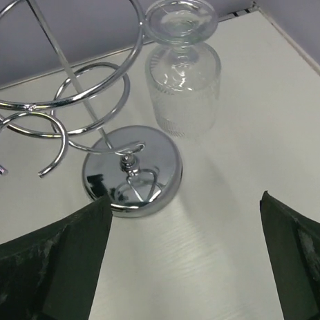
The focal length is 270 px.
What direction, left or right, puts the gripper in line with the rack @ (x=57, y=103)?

left

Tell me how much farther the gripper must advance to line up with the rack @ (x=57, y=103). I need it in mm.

59mm

